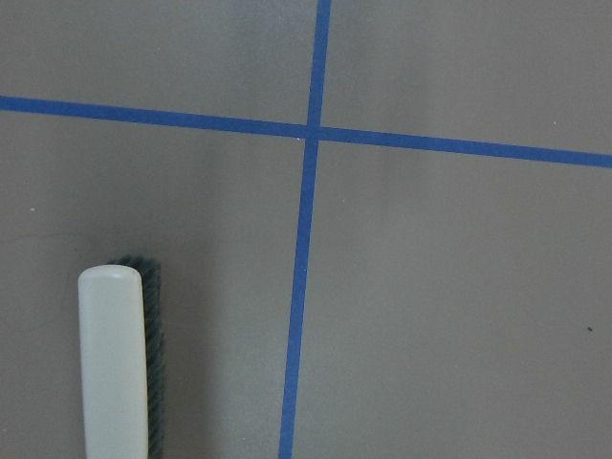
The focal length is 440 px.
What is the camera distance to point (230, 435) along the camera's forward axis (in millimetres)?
331

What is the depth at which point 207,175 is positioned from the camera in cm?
32.3

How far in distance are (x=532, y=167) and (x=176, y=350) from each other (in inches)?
11.87

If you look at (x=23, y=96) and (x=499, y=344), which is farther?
(x=499, y=344)

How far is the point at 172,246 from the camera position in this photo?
0.323 meters

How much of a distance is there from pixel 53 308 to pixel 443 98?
0.326 m

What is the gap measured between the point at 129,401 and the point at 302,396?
12.3cm

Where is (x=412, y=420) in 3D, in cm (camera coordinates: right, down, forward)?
(8.1, 14.8, 33.9)

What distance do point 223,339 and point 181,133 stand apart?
154 mm

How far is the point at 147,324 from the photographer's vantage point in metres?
0.322

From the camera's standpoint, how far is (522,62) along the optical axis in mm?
335

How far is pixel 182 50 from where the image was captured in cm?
31.8

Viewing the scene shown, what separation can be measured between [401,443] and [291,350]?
0.112m

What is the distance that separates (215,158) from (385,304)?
0.167 meters

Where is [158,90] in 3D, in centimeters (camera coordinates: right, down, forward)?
(-10.7, -9.9, 31.8)

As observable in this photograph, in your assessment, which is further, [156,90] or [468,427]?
[468,427]

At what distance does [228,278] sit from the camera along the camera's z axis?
0.327 meters

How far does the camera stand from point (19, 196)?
315mm

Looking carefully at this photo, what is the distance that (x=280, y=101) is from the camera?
32.4 cm

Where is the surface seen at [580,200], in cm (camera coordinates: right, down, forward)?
(21.2, -2.2, 34.2)

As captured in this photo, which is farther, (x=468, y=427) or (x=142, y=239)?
(x=468, y=427)
